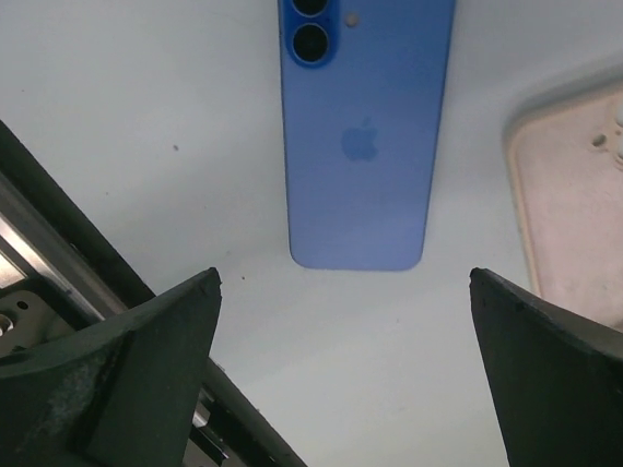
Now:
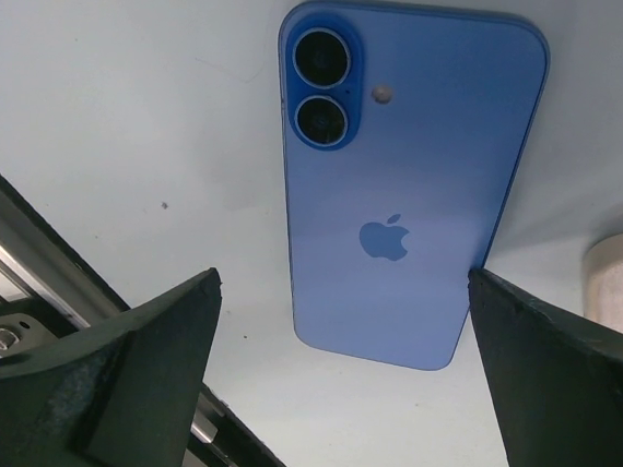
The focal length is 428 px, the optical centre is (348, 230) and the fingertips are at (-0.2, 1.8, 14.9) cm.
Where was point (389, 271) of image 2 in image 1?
[365, 172]
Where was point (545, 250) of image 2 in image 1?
[476, 137]
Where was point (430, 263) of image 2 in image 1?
[395, 159]
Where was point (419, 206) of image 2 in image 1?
[383, 109]
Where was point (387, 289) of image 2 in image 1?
[365, 190]
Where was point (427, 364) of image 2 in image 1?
[402, 263]
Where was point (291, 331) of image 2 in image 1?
[287, 257]
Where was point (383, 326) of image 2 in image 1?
[364, 229]
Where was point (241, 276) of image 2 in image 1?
[240, 209]
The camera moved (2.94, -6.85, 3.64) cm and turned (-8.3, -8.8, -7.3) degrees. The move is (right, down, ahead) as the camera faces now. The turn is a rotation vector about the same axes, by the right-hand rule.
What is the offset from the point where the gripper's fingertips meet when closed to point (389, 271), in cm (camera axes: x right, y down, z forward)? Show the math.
In image 1: (365, 172)
Lens distortion: small
With the camera's turn undone = (365, 172) rotated by (8.3, 8.8, 7.3) degrees = (445, 112)
Disparity in y = 112 - 271 = -159 px
Pixels from centre = 112 - 230 = -118 px
Depth = (focal length * move down - pixels from centre * move ahead) / disparity = (428 * (-6.85) - (-118) * 3.64) / (-159) = (-2931.8 - (-429.52)) / (-159) = -2502.28 / (-159) = 15.7 cm
Right of the camera = (x - centre x) * depth / focal length = (389 - 348) * 15.7 / 428 = 1.5 cm
Down from the camera = (y - centre y) * depth / focal length = (271 - 230) * 15.7 / 428 = 1.5 cm
From the fingertips = (right, down, depth) - fingertips = (1.5, 1.5, 15.7) - (-0.2, 1.8, 14.9) = (1.7, -0.3, 0.8) cm
Between the fingers? maybe
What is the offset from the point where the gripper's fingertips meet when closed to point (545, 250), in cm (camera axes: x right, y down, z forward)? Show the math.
In image 1: (476, 137)
Lens distortion: small
With the camera's turn undone = (476, 137) rotated by (8.3, 8.8, 7.3) degrees = (576, 85)
Disparity in y = 85 - 250 = -165 px
Pixels from centre = 85 - 230 = -145 px
Depth = (focal length * move down - pixels from centre * move ahead) / disparity = (428 * (-6.85) - (-145) * 3.64) / (-165) = (-2931.8 - (-527.8)) / (-165) = -2404 / (-165) = 14.6 cm
Right of the camera = (x - centre x) * depth / focal length = (545 - 348) * 14.6 / 428 = 6.7 cm
Down from the camera = (y - centre y) * depth / focal length = (250 - 230) * 14.6 / 428 = 0.7 cm
From the fingertips = (right, down, depth) - fingertips = (6.7, 0.7, 14.6) - (-0.2, 1.8, 14.9) = (6.9, -1.1, -0.3) cm
Between the fingers? no
